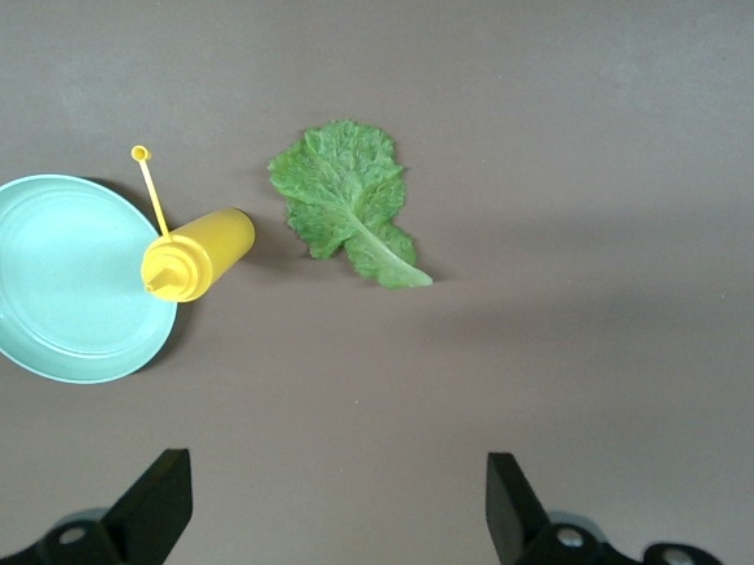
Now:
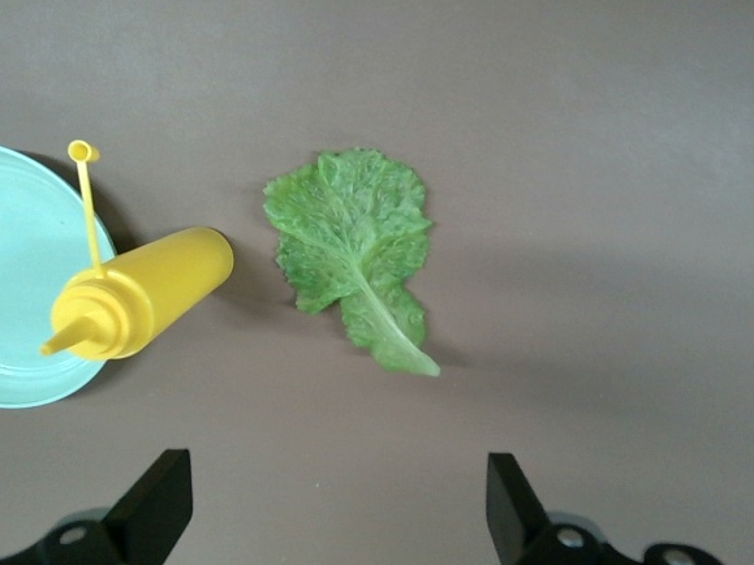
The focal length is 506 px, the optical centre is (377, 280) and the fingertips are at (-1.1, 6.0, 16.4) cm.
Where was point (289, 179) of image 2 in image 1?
[285, 155]
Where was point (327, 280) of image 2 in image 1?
[331, 229]
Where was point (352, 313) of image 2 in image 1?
[355, 250]
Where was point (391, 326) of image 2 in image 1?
[388, 253]
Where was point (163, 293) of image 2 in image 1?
[213, 250]
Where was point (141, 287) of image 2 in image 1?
[199, 244]
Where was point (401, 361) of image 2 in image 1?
[400, 279]
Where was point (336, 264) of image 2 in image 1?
[335, 215]
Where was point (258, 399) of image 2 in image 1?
[295, 340]
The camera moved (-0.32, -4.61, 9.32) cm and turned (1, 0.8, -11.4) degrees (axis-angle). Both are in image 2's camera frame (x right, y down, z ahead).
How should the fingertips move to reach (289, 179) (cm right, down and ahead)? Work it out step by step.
In image 1: (285, 155)
Lens distortion: small
Without the rotation = (285, 155) rotated by (-1, -0.8, 11.4) degrees = (304, 148)
Shift in y = 148 - 179 = -31 px
Pixels from centre = 148 - 280 = -132 px
Depth = (focal length · move down - pixels from centre · move ahead) / shift = (506 · (-4.61) - (-132) · 9.32) / (-31) = (-2332.66 - (-1230.24)) / (-31) = -1102.42 / (-31) = 35.6 cm
Right of the camera = (x - centre x) · depth / focal length = (289 - 377) · 35.6 / 506 = -6.2 cm
Down from the camera = (y - centre y) · depth / focal length = (179 - 280) · 35.6 / 506 = -7.1 cm
Offset = (right, down, depth) - fingertips = (-6.2, -7.1, 35.6) - (-1.1, 6.0, 16.4) = (-5.1, -13.1, 19.2) cm
Between the fingers? no
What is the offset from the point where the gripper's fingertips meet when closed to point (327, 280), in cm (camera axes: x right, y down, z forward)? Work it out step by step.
In image 1: (331, 229)
Lens distortion: small
Without the rotation = (331, 229) rotated by (-1, -0.8, 11.4) degrees = (334, 229)
Shift in y = 229 - 280 = -51 px
Pixels from centre = 229 - 280 = -51 px
Depth = (focal length · move down - pixels from centre · move ahead) / shift = (506 · (-4.61) - (-51) · 9.32) / (-51) = (-2332.66 - (-475.32)) / (-51) = -1857.34 / (-51) = 36.4 cm
Right of the camera = (x - centre x) · depth / focal length = (327 - 377) · 36.4 / 506 = -3.6 cm
Down from the camera = (y - centre y) · depth / focal length = (280 - 280) · 36.4 / 506 = 0.0 cm
Offset = (right, down, depth) - fingertips = (-3.6, 0.0, 36.4) - (-1.1, 6.0, 16.4) = (-2.5, -6.0, 20.0) cm
Between the fingers? no
